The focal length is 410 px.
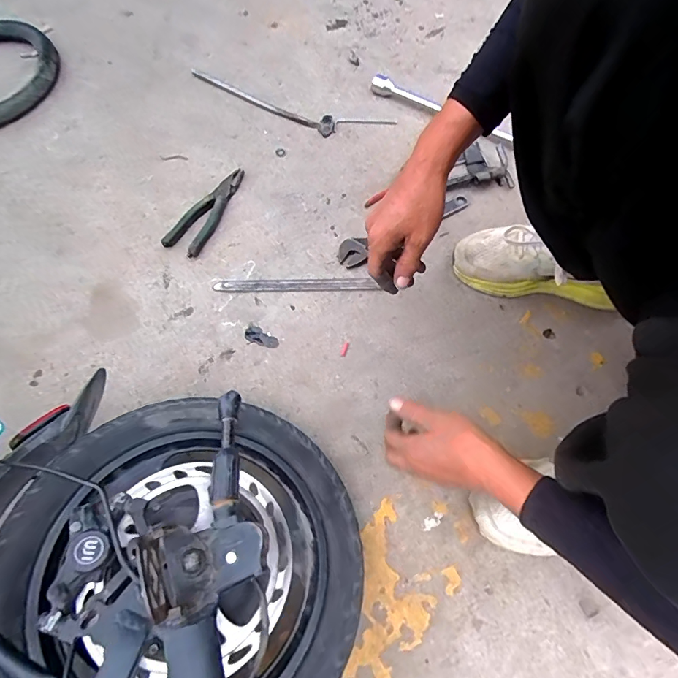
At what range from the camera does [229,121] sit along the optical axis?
784 millimetres

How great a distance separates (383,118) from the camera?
792 mm

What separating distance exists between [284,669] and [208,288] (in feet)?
1.585

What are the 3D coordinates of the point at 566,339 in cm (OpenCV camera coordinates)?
(33.3, 0.1, 60.1)

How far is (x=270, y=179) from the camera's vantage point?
0.730m

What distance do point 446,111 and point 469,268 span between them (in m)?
0.266

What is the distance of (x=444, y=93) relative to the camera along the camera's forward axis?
32.84 inches

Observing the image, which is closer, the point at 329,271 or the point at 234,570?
the point at 234,570

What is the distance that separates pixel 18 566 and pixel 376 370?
431mm

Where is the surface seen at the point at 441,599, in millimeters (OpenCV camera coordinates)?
(119, 302, 477)

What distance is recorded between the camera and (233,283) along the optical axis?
63.6 centimetres

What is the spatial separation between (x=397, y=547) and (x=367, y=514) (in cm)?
5.1

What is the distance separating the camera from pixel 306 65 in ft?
2.812

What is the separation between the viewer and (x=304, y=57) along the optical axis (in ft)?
2.867

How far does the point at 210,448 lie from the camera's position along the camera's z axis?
0.462 metres

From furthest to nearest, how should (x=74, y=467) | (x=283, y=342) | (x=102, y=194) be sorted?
(x=102, y=194), (x=283, y=342), (x=74, y=467)

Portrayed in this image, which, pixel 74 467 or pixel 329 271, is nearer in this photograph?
pixel 74 467

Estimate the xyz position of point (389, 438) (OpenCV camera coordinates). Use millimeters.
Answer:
(56, 112, 460)

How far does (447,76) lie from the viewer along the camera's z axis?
2.759ft

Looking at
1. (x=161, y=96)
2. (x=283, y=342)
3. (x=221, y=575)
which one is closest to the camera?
(x=221, y=575)

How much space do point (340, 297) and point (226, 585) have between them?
0.407 m

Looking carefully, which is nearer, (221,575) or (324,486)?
(221,575)

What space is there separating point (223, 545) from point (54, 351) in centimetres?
42.2
